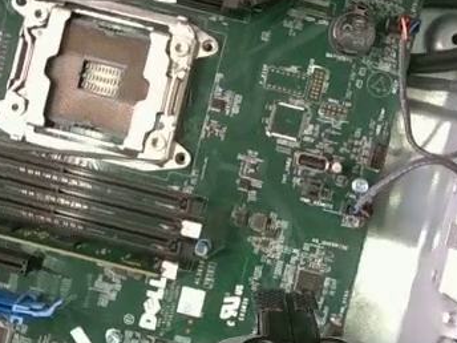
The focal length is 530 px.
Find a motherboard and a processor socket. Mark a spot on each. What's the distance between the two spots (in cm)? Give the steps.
Motherboard: at (92, 152), depth ≈ 25.2 cm
Processor socket: at (97, 83), depth ≈ 25.3 cm
Offset across the image ≈ 3.3 cm
Depth offset = 25.3 − 25.2 = 0.1 cm
Total distance = √(offset across the image² + depth offset²) = √(3.3² + 0.1²) = 3.3 cm
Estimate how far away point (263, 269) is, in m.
0.255
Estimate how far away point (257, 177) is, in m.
0.255
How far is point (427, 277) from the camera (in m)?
0.264
